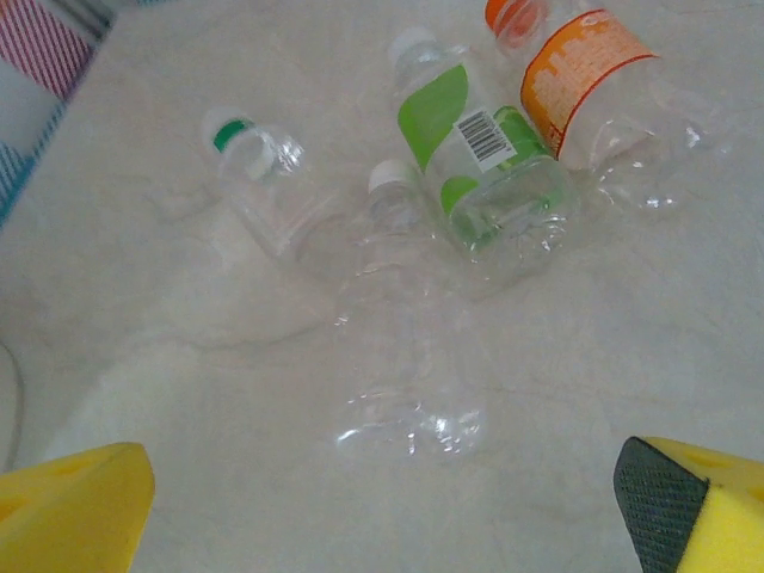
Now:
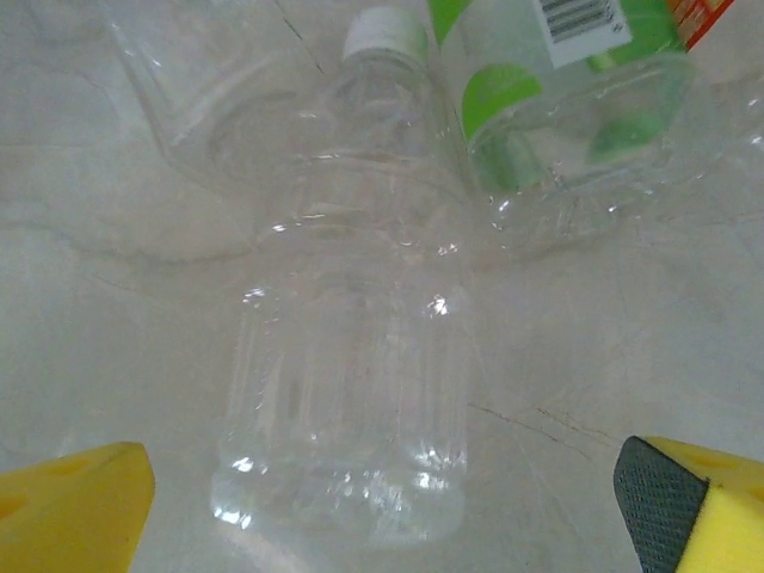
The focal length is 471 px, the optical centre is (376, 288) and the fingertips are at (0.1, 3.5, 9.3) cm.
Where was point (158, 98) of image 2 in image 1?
[266, 230]
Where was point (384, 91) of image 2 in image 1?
[398, 202]
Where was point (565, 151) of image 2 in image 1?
[497, 210]
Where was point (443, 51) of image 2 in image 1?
[426, 176]
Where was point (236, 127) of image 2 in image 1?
[310, 240]
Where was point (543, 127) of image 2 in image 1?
[483, 201]
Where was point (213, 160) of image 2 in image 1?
[298, 262]
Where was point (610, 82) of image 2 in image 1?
[511, 174]
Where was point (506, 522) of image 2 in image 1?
[528, 462]
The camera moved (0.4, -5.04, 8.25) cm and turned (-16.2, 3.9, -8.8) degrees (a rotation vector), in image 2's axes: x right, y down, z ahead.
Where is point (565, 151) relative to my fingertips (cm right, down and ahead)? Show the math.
Match in image 1: (497, 210)
Lens distortion: small
Corrected for the turn = (497, 210) rotated by (16.2, -3.9, 8.8) degrees = (494, 85)
Shift in x = 494 - 565 = -71 px
Pixels from centre = 494 - 376 = 118 px
Depth = (focal length · move right - pixels from centre · move ahead) / shift = (471 · 0.4 - 118 · 8.25) / (-71) = (188.4 - 973.5) / (-71) = -785.1 / (-71) = 11.1 cm
Right of the camera = (x - centre x) · depth / focal length = (565 - 376) · 11.1 / 471 = 4.5 cm
Down from the camera = (y - centre y) · depth / focal length = (151 - 288) · 11.1 / 471 = -3.2 cm
From the fingertips = (right, down, depth) - fingertips = (4.5, -3.2, 11.1) - (0.1, 3.5, 9.3) = (4.4, -6.7, 1.8) cm
Would closing now pinch that exact spot? no
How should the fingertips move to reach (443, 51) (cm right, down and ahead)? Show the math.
Match in image 1: (426, 176)
Lens distortion: small, but the shift is too small to rely on once the turn is undone
Estimated depth ≈ 13.0 cm
Right of the camera = (x - centre x) · depth / focal length = (443 - 376) · 13.0 / 471 = 1.8 cm
Down from the camera = (y - centre y) · depth / focal length = (51 - 288) · 13.0 / 471 = -6.5 cm
From the fingertips = (right, down, depth) - fingertips = (1.8, -6.5, 13.0) - (0.1, 3.5, 9.3) = (1.7, -10.0, 3.7) cm
Would closing now pinch that exact spot? no
